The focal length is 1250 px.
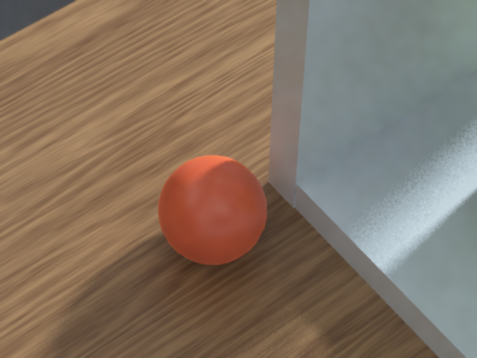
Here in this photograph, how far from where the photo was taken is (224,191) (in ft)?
1.436

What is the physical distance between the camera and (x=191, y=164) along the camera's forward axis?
44.7 cm

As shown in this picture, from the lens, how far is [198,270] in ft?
1.522

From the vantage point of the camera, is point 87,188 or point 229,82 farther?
point 229,82

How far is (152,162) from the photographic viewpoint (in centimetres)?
49.3

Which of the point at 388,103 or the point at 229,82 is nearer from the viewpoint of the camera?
the point at 388,103

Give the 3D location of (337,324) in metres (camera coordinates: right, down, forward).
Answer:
(0.036, 0.053, 0.451)

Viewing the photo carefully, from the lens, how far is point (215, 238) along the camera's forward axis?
0.438m

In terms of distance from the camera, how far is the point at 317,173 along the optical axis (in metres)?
0.471

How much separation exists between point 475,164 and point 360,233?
5.5 centimetres

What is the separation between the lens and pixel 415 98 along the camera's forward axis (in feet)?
1.588

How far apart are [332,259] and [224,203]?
0.179 feet

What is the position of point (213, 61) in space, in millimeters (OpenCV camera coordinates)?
(-10, -49, 524)

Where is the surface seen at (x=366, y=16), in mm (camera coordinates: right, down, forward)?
(43, -54, 417)

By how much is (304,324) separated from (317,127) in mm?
71

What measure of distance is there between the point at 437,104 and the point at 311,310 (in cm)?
9.9

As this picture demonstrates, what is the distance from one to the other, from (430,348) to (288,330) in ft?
0.168

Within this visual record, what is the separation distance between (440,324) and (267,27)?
6.46 inches

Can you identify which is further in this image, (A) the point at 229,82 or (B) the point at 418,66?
(A) the point at 229,82

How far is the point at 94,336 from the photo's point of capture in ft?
1.468

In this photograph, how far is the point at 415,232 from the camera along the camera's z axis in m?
0.456
